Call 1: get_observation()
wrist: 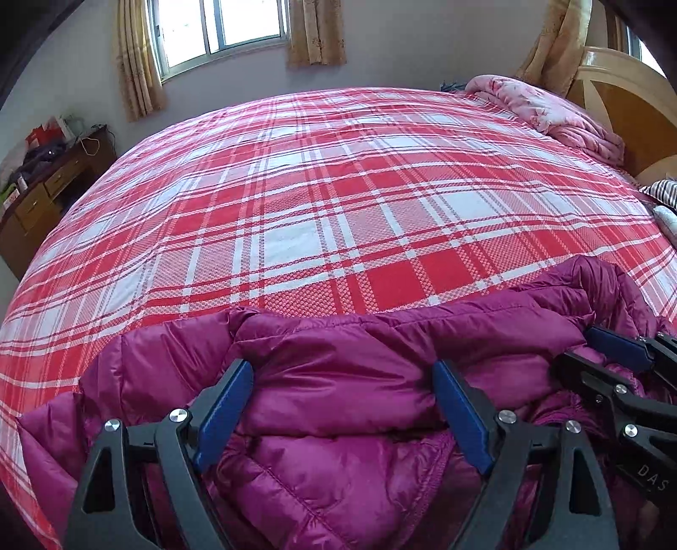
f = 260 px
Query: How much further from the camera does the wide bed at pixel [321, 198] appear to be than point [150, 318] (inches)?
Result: approximately 2.9 in
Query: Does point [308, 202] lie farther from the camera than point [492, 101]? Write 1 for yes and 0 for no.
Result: 0
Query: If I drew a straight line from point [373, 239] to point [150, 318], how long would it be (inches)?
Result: approximately 6.7 in
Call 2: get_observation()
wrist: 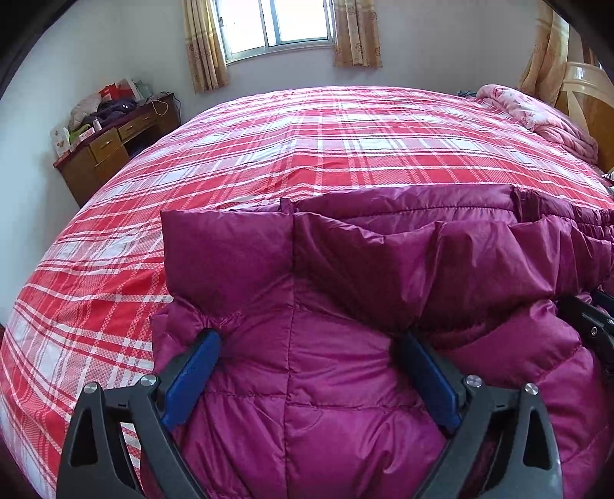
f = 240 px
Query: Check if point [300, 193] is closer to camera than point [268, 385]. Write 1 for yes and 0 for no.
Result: 0
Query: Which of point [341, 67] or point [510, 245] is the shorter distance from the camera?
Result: point [510, 245]
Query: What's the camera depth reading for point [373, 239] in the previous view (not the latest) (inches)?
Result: approximately 7.2 in
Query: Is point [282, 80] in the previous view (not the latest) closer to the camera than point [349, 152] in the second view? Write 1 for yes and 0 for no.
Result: 0
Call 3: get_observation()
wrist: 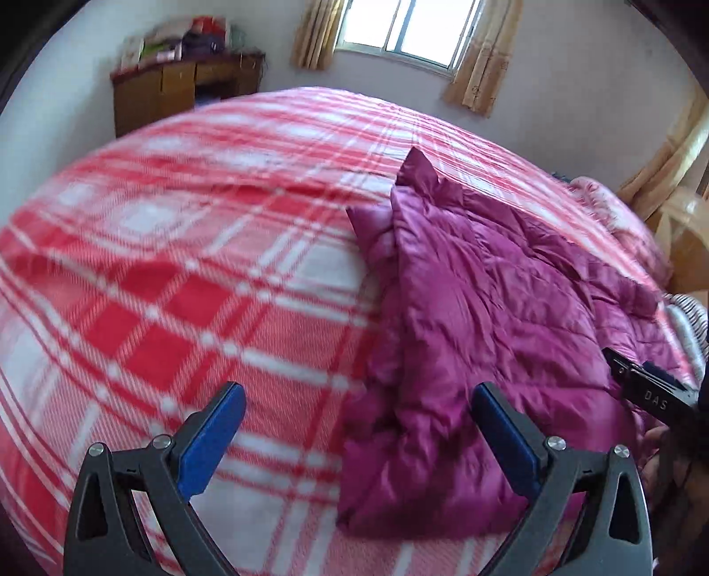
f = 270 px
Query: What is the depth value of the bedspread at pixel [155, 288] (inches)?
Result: approximately 5.2 in
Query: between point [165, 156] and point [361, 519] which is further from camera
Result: point [165, 156]
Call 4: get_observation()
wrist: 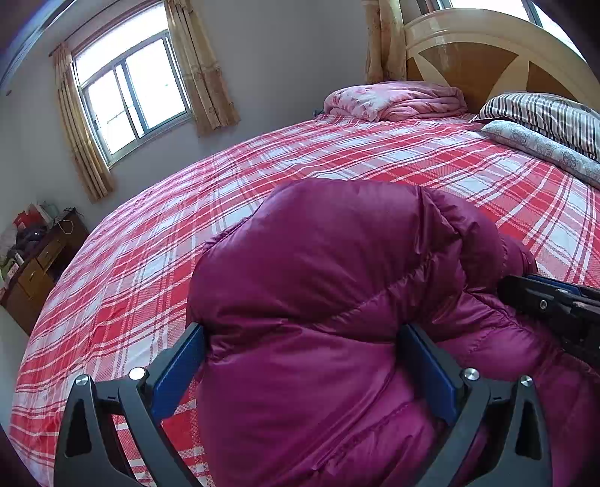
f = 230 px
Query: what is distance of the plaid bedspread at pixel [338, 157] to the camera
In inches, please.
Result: approximately 17.4 in
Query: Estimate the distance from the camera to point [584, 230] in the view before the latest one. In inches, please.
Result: approximately 19.7 in
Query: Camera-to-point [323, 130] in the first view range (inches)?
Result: approximately 14.4 in
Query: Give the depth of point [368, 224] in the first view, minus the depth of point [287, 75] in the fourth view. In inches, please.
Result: -51.5 in
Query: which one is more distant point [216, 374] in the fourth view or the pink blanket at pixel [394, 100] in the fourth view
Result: the pink blanket at pixel [394, 100] in the fourth view
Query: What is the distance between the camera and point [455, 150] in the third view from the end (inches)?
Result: approximately 10.7 in
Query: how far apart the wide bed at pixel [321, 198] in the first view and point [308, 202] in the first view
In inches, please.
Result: approximately 0.5 in
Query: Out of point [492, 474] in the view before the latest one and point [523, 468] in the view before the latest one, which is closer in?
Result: point [523, 468] in the view before the latest one
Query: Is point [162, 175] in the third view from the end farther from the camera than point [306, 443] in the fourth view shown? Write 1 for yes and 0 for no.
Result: 1
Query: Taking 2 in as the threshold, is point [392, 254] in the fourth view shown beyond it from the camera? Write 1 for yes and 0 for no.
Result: 1
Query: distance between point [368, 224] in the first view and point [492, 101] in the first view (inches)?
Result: approximately 35.2 in
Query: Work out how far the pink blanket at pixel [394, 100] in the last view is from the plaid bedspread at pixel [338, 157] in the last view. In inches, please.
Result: approximately 18.0 in
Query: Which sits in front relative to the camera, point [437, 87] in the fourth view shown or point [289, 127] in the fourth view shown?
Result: point [437, 87] in the fourth view shown
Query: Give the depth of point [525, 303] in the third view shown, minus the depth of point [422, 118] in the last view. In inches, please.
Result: -17.4 in
